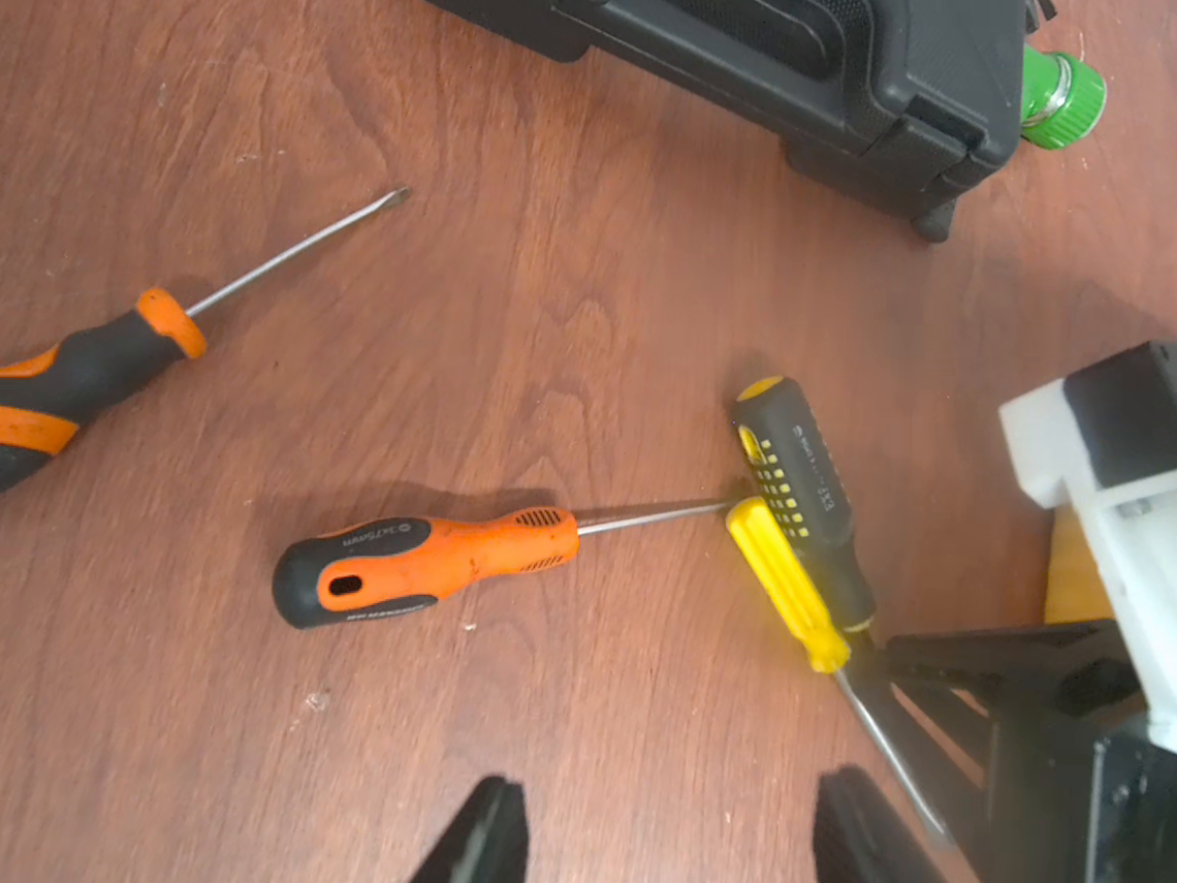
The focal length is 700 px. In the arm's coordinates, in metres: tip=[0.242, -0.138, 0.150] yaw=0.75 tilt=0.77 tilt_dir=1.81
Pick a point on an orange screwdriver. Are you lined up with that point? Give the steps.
Orange screwdriver: pixel (379, 569)
Spot straight below the gripper: (486, 648)
Error right in the image ≈ -0.035 m
Error up in the image ≈ 0.024 m
Image right, in the arm's axes = (cos(yaw), sin(yaw)) = (cos(0.75), sin(0.75)) = (0.732, 0.682)
Image up, in the arm's axes = (-sin(yaw), cos(yaw)) = (-0.682, 0.732)
Move = error right × image right + error up × image up = -0.035 × (0.732, 0.682) + 0.024 × (-0.682, 0.732) = (-0.042, -0.006) m
New position = tip + move = (0.242, -0.138) + (-0.042, -0.006) = (0.200, -0.144) m
Distance to move = √((-0.042)² + (-0.006)²) = 0.042 m
Lined up (within 0.02 m)? 0.042 ≥ 0.02, so no
